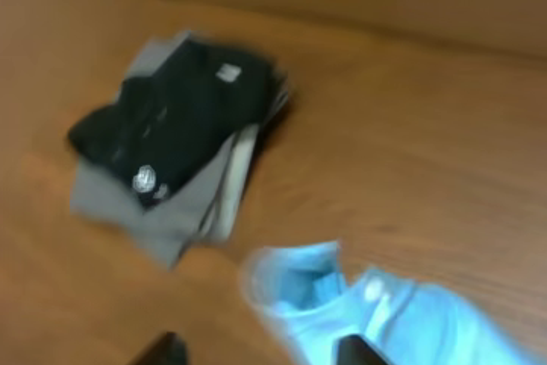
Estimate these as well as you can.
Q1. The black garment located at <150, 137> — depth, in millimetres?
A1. The black garment located at <150, 137> sits about 610 millimetres away.

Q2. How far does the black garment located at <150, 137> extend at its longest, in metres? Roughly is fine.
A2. It comes to about 0.23 metres.

